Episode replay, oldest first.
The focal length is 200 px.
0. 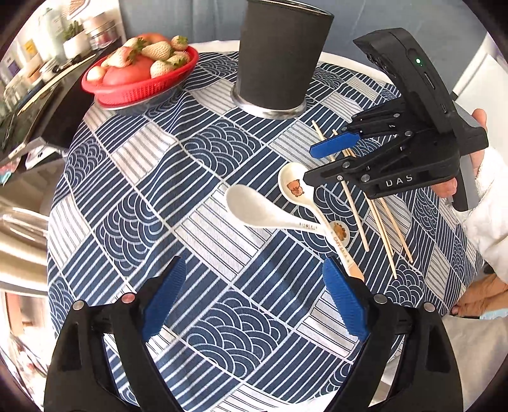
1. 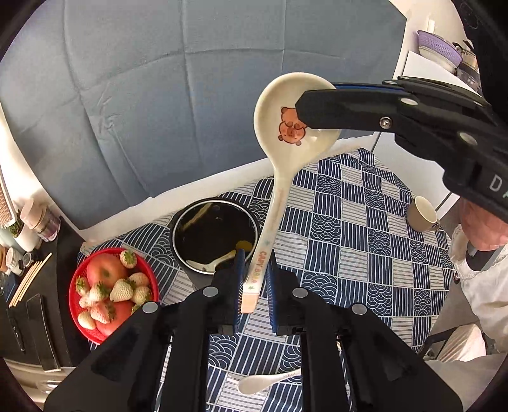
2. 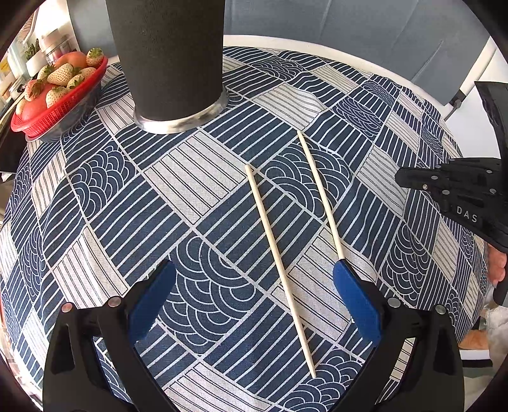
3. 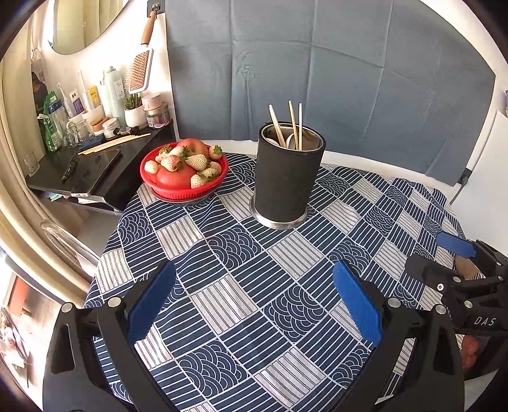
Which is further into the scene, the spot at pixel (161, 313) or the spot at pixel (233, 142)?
the spot at pixel (233, 142)

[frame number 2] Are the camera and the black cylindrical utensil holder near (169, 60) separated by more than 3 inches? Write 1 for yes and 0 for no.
1

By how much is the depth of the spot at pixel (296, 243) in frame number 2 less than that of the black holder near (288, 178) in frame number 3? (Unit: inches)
5.2 inches

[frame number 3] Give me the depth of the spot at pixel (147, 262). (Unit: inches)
11.4 inches

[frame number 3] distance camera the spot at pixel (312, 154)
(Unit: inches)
10.1 inches

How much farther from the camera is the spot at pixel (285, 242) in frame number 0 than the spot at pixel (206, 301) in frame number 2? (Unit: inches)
2.4 inches

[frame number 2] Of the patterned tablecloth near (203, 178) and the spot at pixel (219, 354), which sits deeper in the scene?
the patterned tablecloth near (203, 178)

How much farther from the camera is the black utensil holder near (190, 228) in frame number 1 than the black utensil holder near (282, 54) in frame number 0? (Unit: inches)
3.2 inches

